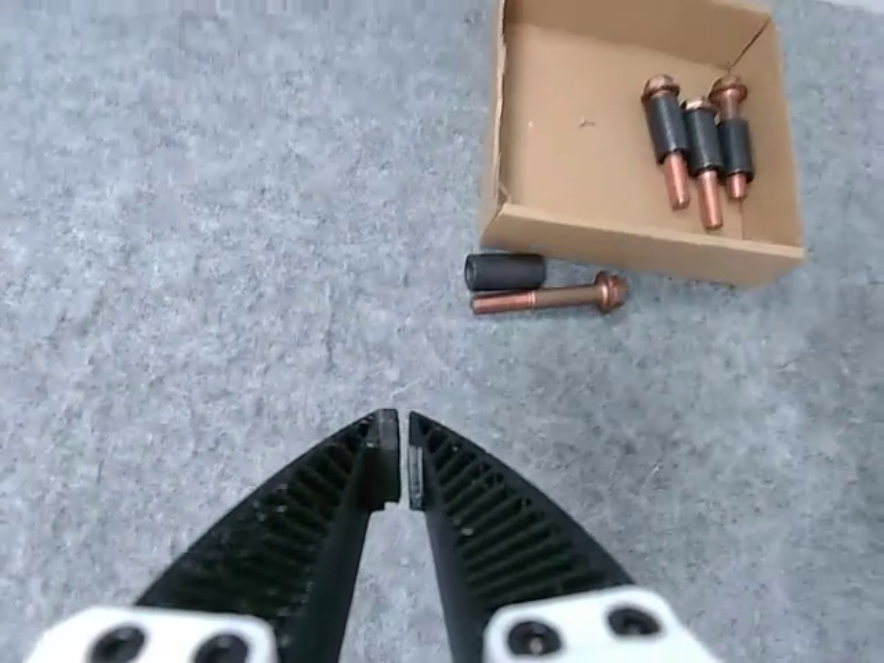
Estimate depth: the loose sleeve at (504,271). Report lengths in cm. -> 29.6 centimeters, roughly.
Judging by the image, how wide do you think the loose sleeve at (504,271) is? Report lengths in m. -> Best guess: 0.018 meters.
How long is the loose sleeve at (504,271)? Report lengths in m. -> Roughly 0.039 meters at its longest.
